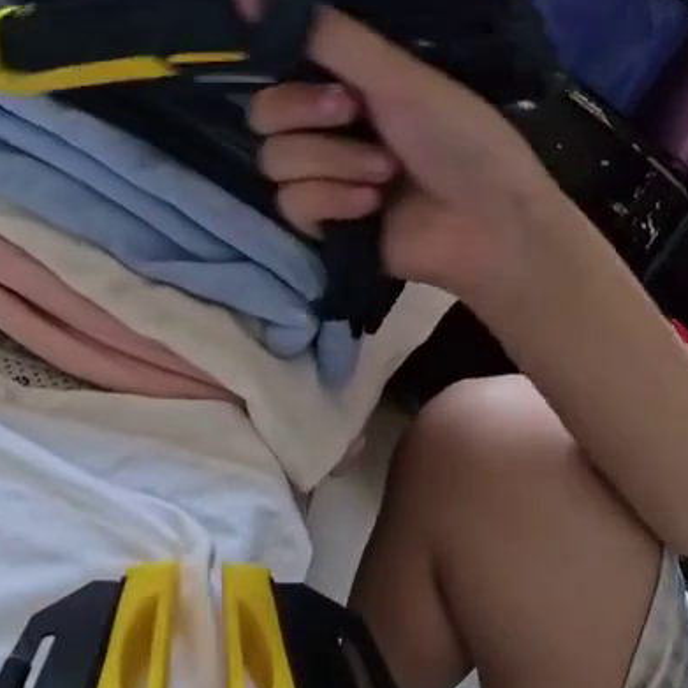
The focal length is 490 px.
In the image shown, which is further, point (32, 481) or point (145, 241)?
point (145, 241)

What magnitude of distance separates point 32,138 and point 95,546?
222mm

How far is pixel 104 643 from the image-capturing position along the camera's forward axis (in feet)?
0.236

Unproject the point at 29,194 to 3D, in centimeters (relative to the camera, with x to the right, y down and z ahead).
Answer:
(-15.6, -9.4, 23.5)

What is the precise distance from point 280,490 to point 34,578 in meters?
0.118

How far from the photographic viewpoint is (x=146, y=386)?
23.4 centimetres

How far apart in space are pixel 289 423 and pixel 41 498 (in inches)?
4.89

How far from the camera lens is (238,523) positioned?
7.53 inches

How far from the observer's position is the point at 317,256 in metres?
0.244

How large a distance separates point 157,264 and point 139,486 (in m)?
0.115

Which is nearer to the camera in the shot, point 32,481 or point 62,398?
point 32,481

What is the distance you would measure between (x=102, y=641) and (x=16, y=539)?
91 mm

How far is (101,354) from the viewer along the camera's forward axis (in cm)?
23.5

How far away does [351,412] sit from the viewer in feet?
0.926

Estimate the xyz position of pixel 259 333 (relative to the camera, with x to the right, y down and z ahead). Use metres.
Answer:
(-0.041, -0.006, 0.247)

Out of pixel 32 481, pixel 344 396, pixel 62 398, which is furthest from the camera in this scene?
pixel 344 396

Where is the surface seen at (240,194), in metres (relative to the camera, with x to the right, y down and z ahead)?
(-0.046, -0.074, 0.242)

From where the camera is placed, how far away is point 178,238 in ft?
0.808

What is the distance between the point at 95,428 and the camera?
206 millimetres

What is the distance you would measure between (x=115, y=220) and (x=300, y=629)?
0.745 feet

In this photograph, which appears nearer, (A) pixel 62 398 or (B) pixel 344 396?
(A) pixel 62 398

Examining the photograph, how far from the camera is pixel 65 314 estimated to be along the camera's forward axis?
0.235 meters

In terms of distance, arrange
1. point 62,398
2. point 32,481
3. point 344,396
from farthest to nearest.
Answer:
point 344,396 → point 62,398 → point 32,481
